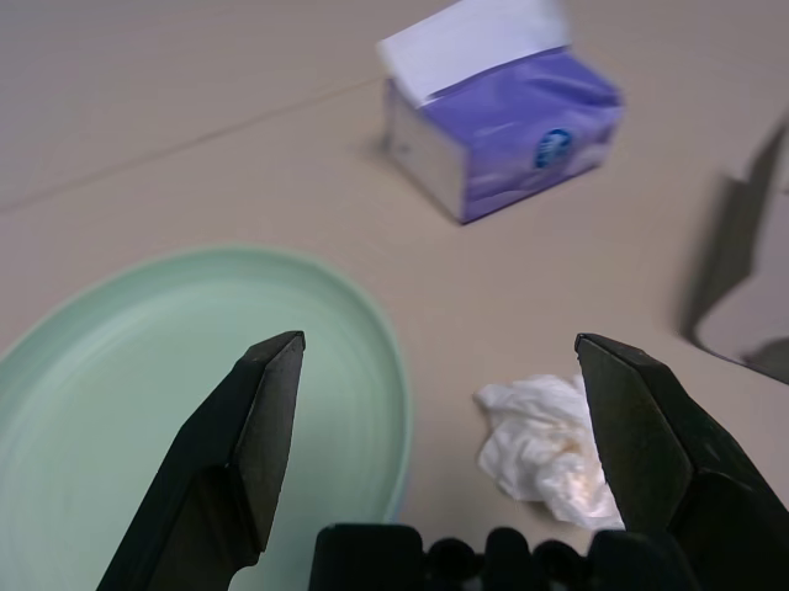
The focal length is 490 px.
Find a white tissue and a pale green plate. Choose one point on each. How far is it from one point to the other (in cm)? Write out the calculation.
White tissue: pixel (538, 454), depth ≈ 19.9 cm
Pale green plate: pixel (100, 387), depth ≈ 23.1 cm
Offset in the image plane ≈ 20.2 cm
Depth offset = 23.1 - 19.9 = 3.2 cm
Straight-line distance = √(offset in the image plane² + depth offset²) = √(20.2² + 3.2²) = 20.5 cm
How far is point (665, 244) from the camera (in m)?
0.285
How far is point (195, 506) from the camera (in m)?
0.071
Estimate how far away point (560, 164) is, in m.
0.301
